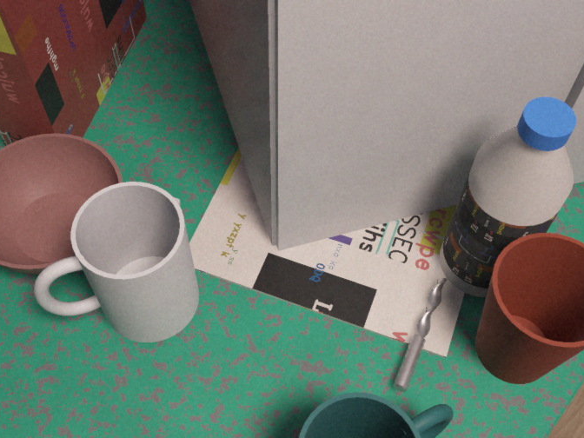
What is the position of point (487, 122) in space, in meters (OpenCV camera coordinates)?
(0.135, -0.067, 0.521)

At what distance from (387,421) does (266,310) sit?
5.75 inches

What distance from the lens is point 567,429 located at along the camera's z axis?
114.6 centimetres

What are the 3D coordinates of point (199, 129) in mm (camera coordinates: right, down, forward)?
(-81, -78, 652)

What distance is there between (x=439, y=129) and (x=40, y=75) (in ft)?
0.962

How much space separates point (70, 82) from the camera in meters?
0.598

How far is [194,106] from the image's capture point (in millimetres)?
666

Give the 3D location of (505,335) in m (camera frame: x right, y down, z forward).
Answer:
(0.134, 0.073, 0.472)

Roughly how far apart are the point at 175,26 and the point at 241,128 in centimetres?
18.3

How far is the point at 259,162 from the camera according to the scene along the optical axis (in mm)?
544

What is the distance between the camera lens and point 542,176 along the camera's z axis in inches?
17.78

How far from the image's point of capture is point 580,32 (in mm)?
467

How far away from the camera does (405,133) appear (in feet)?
1.646

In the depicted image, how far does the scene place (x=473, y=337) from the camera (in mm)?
554

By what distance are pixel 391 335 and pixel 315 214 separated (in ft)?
0.346

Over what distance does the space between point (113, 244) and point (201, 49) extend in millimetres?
246

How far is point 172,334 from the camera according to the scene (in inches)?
21.45
